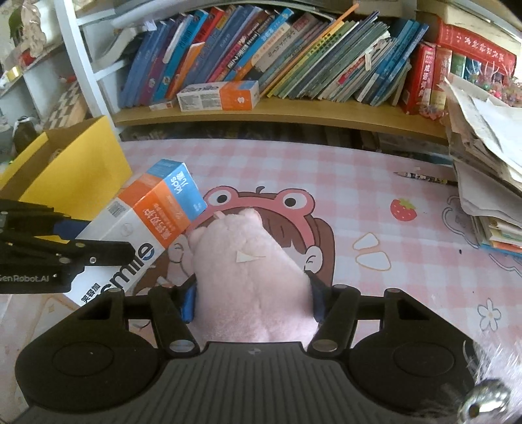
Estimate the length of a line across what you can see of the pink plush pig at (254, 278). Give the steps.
Actual size ≈ 5.4 cm
Opposite edges: (196, 278), (308, 278)
Apparent size = 308 - 196 = 112 px
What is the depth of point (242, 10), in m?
0.308
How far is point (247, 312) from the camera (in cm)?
9.7
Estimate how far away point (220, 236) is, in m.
0.130
